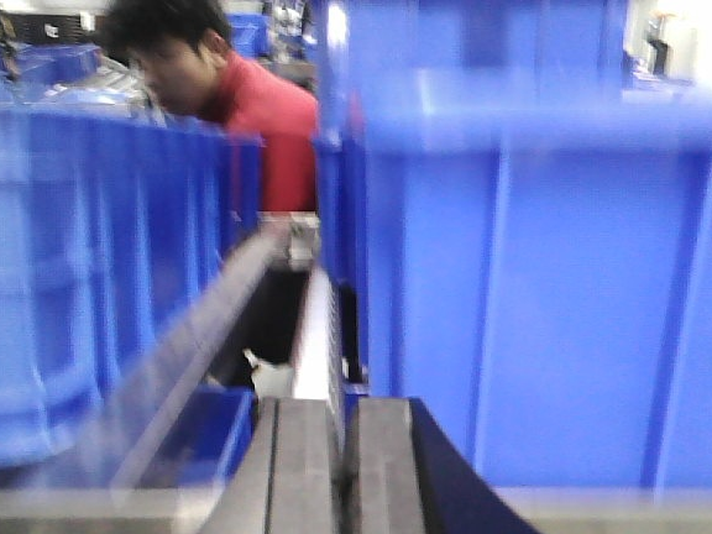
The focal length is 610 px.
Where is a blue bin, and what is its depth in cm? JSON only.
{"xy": [22, 389], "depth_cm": 27.6}
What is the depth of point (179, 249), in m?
0.52
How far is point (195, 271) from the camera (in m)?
0.55
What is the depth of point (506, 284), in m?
0.24
